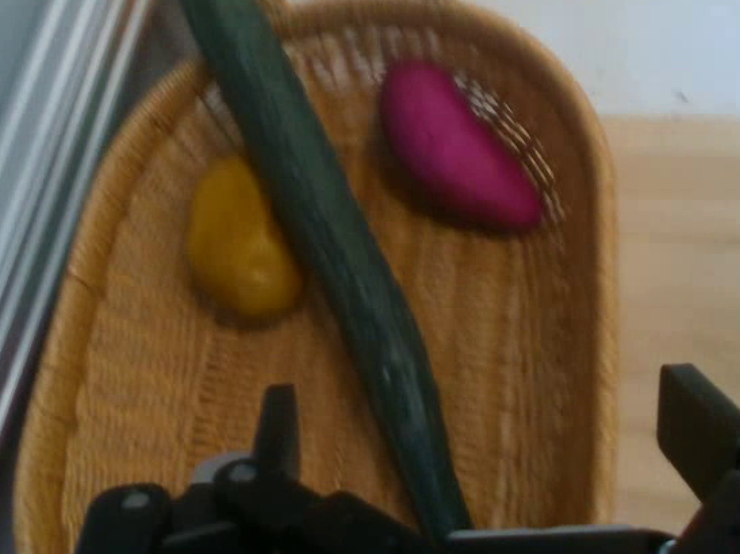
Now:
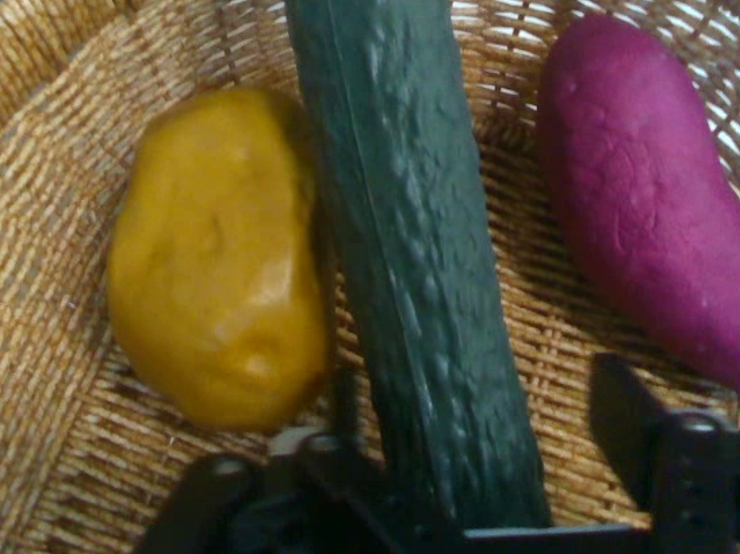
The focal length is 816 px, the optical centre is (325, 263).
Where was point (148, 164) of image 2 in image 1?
[194, 201]
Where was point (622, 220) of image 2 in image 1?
[424, 158]
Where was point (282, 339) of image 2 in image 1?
[268, 260]
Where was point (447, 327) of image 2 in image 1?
[327, 228]
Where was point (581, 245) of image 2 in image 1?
[417, 177]
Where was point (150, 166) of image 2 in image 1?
[195, 202]
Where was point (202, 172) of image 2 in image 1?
[217, 197]
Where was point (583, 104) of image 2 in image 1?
[394, 107]
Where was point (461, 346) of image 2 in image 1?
[335, 235]
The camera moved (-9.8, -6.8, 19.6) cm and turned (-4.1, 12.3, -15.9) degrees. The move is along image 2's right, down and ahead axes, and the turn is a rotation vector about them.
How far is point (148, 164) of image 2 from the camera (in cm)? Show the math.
In image 1: (194, 201)
Lens distortion: small
Corrected for the turn = (194, 201) rotated by (4.1, -12.3, 15.9) degrees = (38, 76)
Parallax in x = 38 - 148 = -110 px
Pixels from centre = 38 - 325 = -287 px
Depth = (focal length · move right - pixels from centre · move ahead) / parallax = (816 · (-9.8) - (-287) · 19.6) / (-110) = (-7996.8 - (-5625.2)) / (-110) = -2371.6 / (-110) = 21.6 cm
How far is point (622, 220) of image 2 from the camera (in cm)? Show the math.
In image 1: (424, 158)
Lens distortion: small
Corrected for the turn = (424, 158) rotated by (4.1, -12.3, 15.9) degrees = (284, 107)
Parallax in x = 284 - 622 = -338 px
Pixels from centre = 284 - 325 = -41 px
Depth = (focal length · move right - pixels from centre · move ahead) / parallax = (816 · (-9.8) - (-41) · 19.6) / (-338) = (-7996.8 - (-803.6)) / (-338) = -7193.2 / (-338) = 21.3 cm
